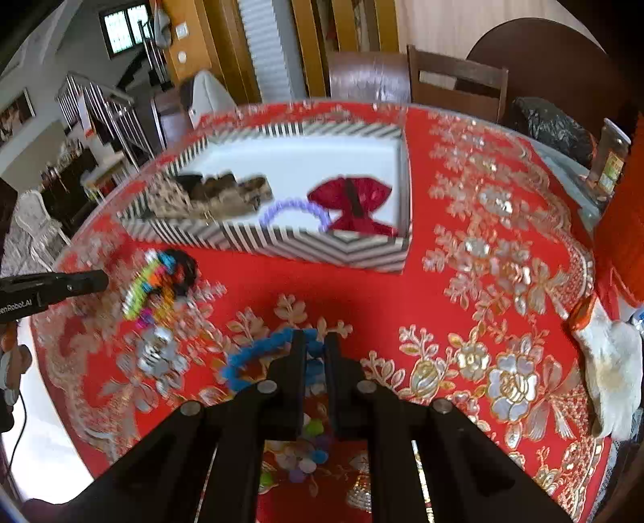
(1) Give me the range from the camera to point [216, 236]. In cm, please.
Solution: 20.6 cm.
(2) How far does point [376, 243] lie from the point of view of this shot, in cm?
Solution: 16.1 cm.
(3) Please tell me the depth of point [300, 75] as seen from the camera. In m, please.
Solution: 0.954 m.
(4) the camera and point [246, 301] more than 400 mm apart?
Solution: No.
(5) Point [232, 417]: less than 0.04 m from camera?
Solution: No.
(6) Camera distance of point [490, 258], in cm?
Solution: 17.8 cm.
